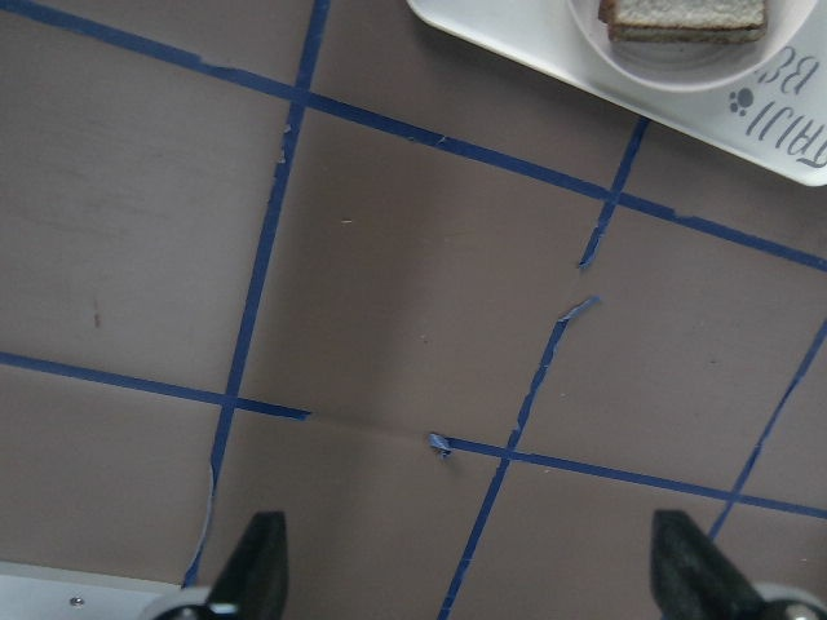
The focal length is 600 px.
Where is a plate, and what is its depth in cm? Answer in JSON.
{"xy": [679, 67], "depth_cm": 42.7}
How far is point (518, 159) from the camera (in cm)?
43.3
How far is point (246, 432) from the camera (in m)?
0.481
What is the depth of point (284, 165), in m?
0.411
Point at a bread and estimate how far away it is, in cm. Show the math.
Position in the image: (636, 20)
Endpoints: (604, 21), (766, 21)
Size in pixels = 766 - 604 = 162 px
Physical size: about 10.4 cm
Depth = focal length * physical size / size in pixels = 600 * 10.4 / 162 = 38.5 cm
